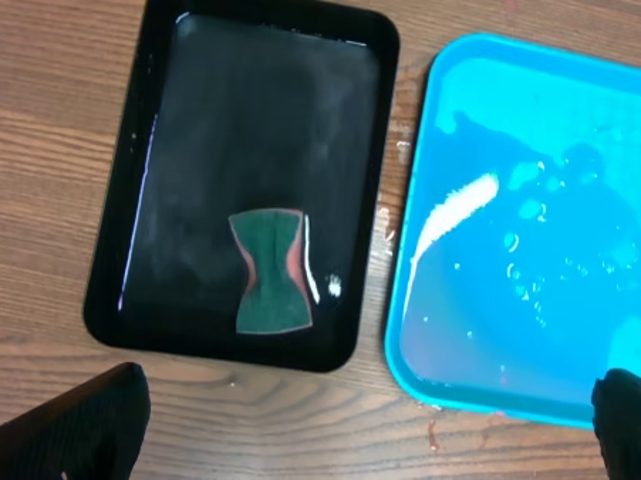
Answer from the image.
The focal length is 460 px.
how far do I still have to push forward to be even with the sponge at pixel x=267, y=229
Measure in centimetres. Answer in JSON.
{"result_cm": 22.6}
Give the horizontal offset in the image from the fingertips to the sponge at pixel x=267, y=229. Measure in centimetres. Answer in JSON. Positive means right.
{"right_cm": -7.5}
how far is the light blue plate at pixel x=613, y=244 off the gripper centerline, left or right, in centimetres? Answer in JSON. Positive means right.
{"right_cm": 20.7}
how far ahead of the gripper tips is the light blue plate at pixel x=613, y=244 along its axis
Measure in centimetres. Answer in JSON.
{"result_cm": 27.7}
